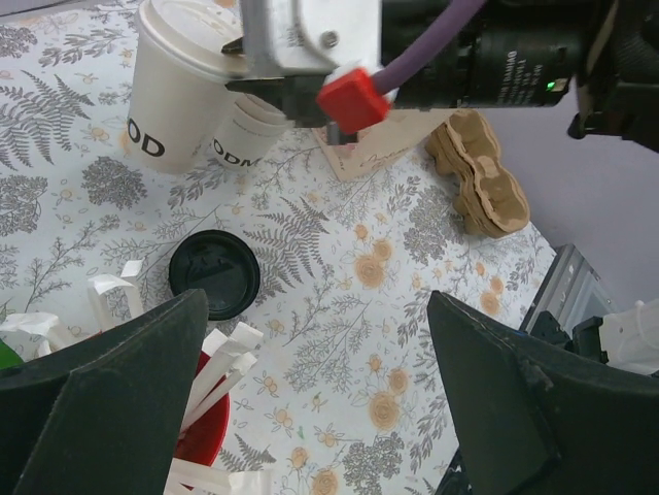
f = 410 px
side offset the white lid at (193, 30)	Left 88 mm.
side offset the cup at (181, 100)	Left 101 mm.
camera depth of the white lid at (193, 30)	275 mm.
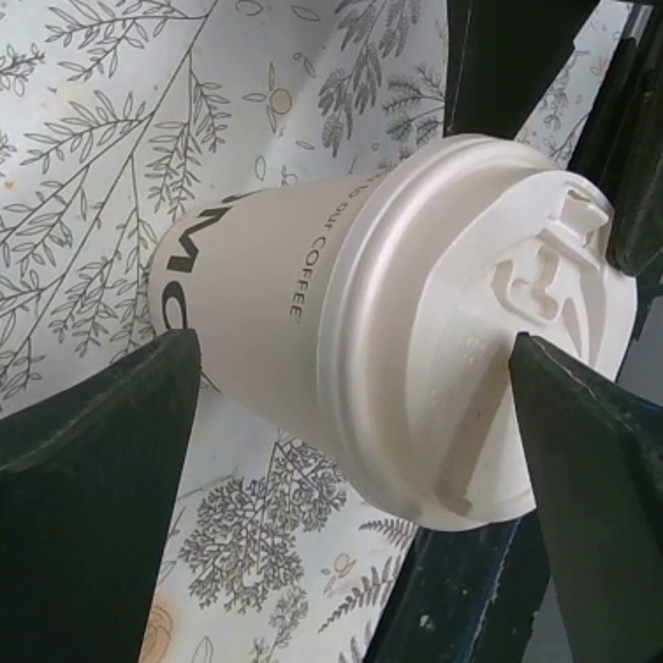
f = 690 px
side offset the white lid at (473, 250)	Right 23 mm.
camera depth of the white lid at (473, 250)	133 mm.
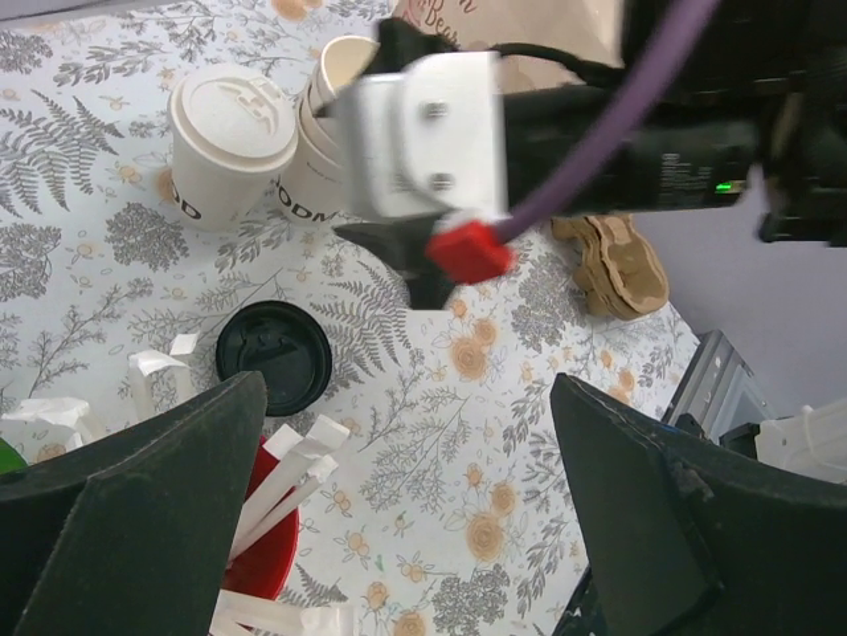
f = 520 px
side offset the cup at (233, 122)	Left 125 mm.
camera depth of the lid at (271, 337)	421 mm.
